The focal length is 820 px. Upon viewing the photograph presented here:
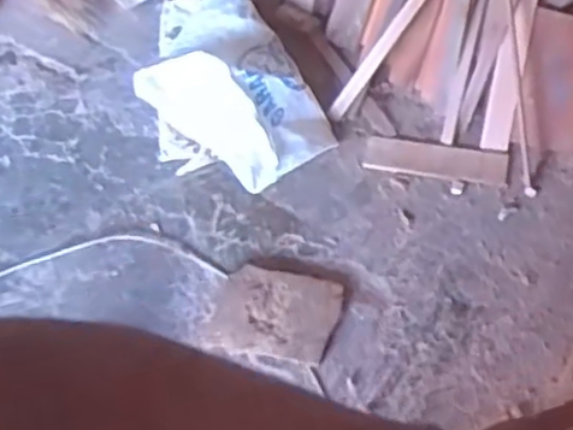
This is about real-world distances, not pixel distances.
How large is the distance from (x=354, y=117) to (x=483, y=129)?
28.9cm

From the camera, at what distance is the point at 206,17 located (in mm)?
1876

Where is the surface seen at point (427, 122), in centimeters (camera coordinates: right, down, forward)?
(31.5, -20.7, 180.2)

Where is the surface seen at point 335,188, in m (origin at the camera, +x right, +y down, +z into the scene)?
(0.105, -0.057, 1.749)

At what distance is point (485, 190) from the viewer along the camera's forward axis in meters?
1.690

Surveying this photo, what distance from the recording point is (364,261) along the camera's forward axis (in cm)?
162.6

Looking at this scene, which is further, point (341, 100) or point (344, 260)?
point (341, 100)

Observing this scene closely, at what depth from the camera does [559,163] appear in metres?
1.701

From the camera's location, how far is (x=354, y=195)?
173.1cm

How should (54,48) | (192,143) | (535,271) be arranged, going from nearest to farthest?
(535,271)
(192,143)
(54,48)

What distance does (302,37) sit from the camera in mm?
1965

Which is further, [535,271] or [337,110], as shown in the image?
[337,110]

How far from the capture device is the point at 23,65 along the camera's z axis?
1.940 meters

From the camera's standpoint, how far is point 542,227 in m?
1.673

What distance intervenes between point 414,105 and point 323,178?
278mm

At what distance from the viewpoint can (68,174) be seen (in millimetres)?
1770

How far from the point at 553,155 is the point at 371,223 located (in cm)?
42.0

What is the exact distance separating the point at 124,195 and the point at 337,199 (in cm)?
44.0

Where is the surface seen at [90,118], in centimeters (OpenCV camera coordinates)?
(-43.1, -21.4, 185.9)

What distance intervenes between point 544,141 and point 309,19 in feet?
2.109

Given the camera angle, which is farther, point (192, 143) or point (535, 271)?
point (192, 143)

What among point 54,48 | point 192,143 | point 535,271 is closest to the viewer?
point 535,271

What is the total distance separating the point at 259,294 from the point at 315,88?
519 millimetres
